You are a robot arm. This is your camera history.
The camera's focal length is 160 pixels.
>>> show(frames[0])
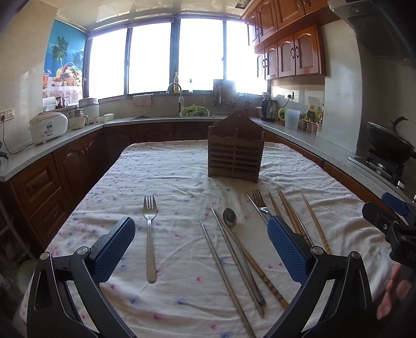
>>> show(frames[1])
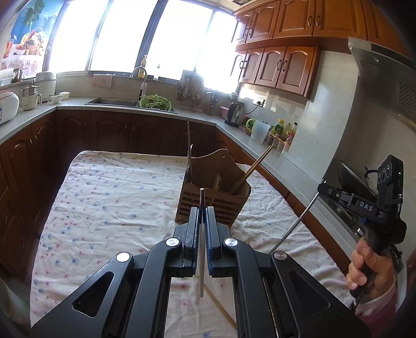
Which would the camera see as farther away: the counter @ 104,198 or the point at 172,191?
the point at 172,191
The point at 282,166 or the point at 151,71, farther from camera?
the point at 151,71
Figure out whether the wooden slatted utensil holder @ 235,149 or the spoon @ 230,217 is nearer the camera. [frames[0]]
the spoon
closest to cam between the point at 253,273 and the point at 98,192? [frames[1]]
the point at 253,273
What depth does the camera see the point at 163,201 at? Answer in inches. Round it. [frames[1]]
17 in
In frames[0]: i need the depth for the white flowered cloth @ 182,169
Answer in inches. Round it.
19 in
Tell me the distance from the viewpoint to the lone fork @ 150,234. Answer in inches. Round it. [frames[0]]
10 in
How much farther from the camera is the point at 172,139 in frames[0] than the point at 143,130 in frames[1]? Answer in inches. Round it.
8 in
